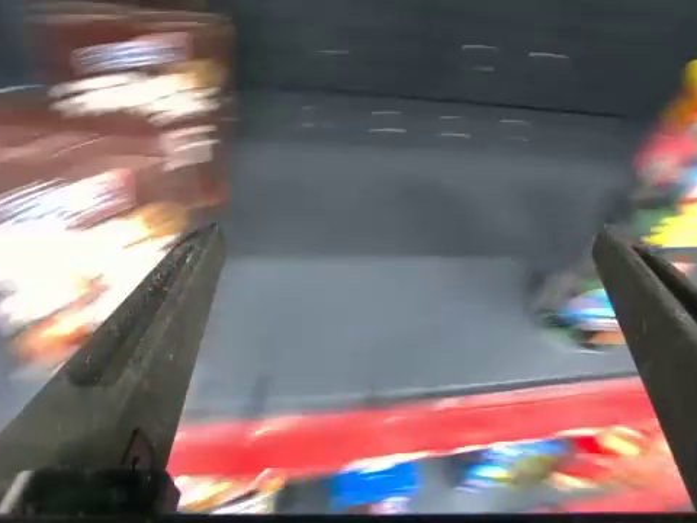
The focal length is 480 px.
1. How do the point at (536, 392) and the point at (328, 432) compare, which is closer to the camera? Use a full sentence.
In this photo, of the point at (536, 392) and the point at (328, 432), the one closer to the camera is the point at (328, 432).
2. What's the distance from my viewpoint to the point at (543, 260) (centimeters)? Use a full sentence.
Seen from the camera, the point at (543, 260) lies at a depth of 41.6 centimetres.
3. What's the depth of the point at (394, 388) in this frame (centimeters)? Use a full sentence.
From where the picture was taken, the point at (394, 388) is about 30.6 centimetres away.
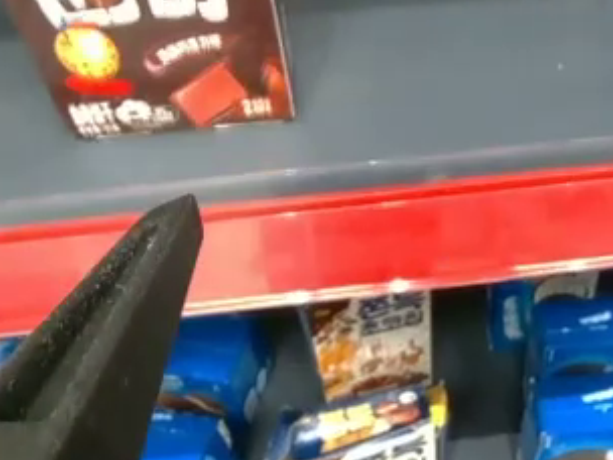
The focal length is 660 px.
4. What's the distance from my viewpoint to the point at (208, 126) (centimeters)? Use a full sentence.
Seen from the camera, the point at (208, 126) lies at a depth of 26.4 centimetres.
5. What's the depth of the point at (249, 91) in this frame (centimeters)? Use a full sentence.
From where the picture was taken, the point at (249, 91) is about 25.5 centimetres away.
